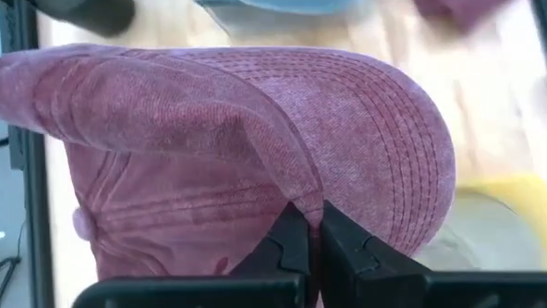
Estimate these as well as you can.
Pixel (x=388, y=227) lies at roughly 0.127 metres from the camera.
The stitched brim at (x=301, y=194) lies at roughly 0.096 metres from the camera.
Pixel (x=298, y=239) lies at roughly 0.074 metres from the camera.
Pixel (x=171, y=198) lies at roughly 0.137 metres from the camera.
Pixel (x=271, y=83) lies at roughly 0.120 metres from the camera.
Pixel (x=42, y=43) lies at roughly 0.497 metres from the camera.
